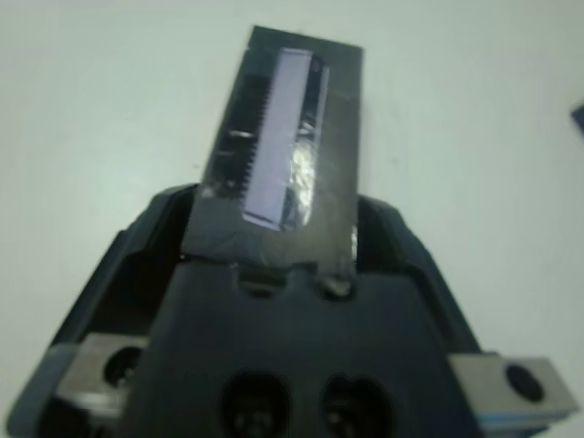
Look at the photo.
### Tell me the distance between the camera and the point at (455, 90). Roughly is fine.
16 centimeters.

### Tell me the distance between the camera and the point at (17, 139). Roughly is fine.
13 centimeters.

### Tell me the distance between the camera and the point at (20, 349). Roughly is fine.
10 centimeters.

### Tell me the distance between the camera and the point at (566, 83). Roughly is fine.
17 centimeters.

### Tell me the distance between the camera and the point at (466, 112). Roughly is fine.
16 centimeters.

